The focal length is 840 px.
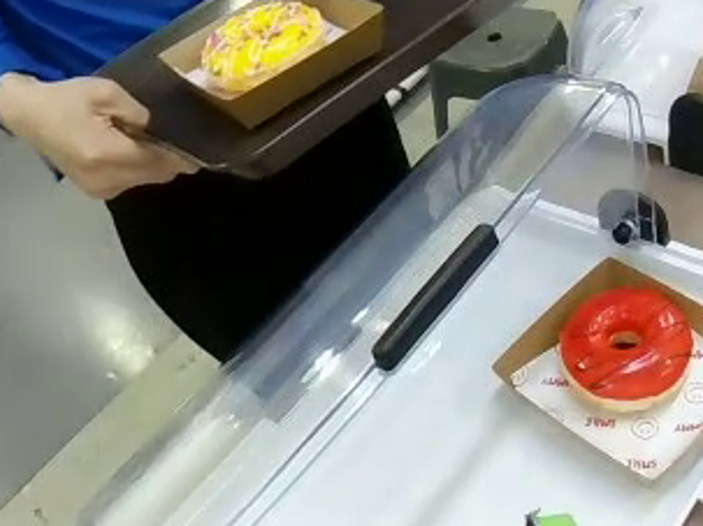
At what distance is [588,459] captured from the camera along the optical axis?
52.4cm

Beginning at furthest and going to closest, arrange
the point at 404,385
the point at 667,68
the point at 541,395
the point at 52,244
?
the point at 52,244 → the point at 667,68 → the point at 404,385 → the point at 541,395

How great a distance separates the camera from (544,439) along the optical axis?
0.545 meters

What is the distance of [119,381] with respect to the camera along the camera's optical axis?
1.995 metres

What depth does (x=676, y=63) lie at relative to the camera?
2.250 ft

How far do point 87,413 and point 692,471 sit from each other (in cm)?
170.4

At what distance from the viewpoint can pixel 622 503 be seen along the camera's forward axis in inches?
19.45

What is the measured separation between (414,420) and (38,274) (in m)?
2.071

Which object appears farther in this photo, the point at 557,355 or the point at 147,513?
the point at 557,355

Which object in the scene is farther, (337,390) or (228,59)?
(228,59)

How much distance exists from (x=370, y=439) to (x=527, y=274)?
0.593 ft

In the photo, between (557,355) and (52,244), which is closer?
(557,355)

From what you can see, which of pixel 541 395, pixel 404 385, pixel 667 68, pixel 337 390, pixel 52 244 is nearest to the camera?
pixel 337 390

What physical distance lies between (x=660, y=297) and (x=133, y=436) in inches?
59.45

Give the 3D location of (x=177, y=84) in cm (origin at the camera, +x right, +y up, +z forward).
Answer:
(-13.4, 14.0, 63.3)

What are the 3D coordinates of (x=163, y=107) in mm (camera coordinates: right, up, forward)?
(-141, 119, 618)

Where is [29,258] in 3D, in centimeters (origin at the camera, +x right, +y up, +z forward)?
(-100.2, 1.9, 248.1)

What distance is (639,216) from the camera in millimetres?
584

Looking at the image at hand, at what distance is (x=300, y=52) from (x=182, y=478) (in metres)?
0.308

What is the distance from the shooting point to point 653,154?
2.329ft

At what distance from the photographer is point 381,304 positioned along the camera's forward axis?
1.364 ft

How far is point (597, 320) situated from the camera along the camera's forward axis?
0.554 meters

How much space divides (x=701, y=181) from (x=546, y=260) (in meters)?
0.162
